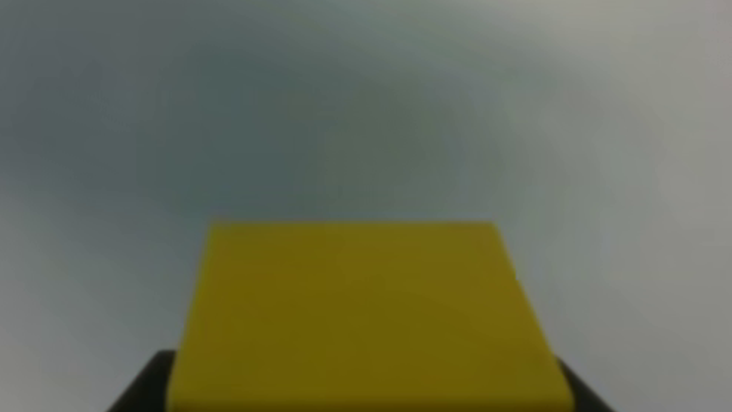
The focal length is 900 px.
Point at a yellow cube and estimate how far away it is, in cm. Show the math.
Location: (366, 369)
Edge pixels: (174, 369), (559, 369)
Size in the image = 559 − 174 = 385 px
True size ≈ 4.0 cm
Depth = focal length × true size / size in the image = 900 × 4.0 / 385 = 9.4 cm
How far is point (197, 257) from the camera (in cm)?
19.6
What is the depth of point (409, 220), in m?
0.198
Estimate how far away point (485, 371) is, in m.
0.094
